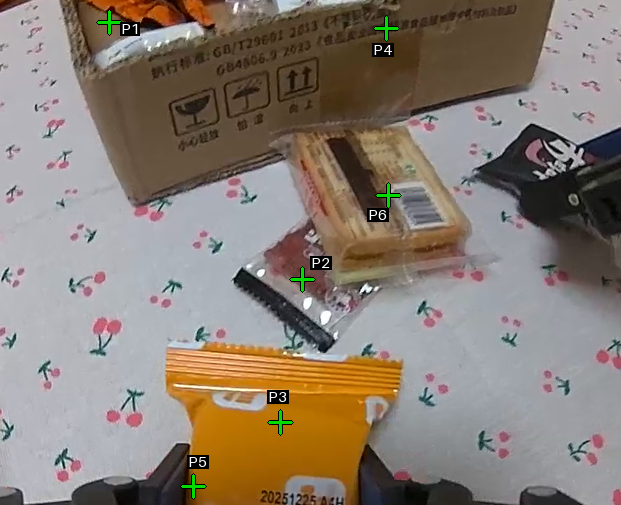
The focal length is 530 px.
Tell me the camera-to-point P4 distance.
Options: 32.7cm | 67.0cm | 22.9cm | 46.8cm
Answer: 22.9cm
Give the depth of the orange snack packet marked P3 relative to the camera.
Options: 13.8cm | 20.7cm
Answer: 13.8cm
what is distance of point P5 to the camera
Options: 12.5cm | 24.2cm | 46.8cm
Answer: 12.5cm
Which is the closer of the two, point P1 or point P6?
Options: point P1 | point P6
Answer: point P6
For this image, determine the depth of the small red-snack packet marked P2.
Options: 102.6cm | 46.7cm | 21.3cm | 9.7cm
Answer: 21.3cm
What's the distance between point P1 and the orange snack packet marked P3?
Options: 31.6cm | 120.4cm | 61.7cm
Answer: 31.6cm
